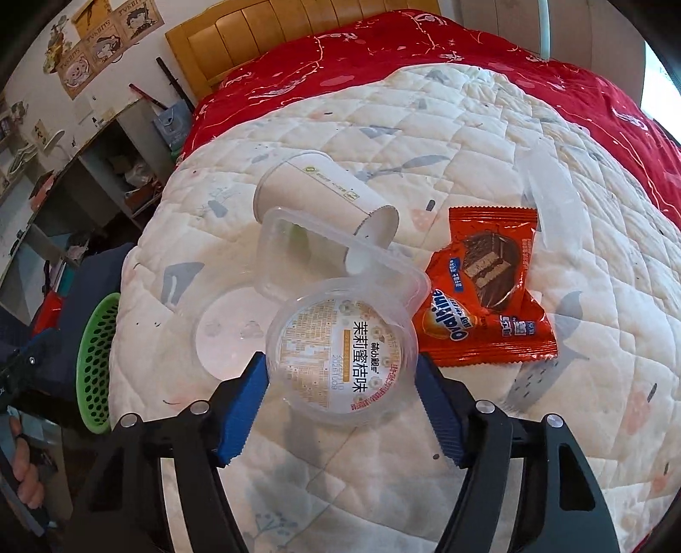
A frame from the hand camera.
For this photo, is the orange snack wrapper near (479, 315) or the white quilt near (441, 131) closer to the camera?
The orange snack wrapper is nearer the lens.

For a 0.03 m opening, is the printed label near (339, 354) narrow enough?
no

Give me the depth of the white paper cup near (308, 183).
15.7 cm from the camera.

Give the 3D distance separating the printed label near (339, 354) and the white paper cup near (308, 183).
Straight line: 10.7 cm.

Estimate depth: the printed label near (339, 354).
About 11.4 cm from the camera.

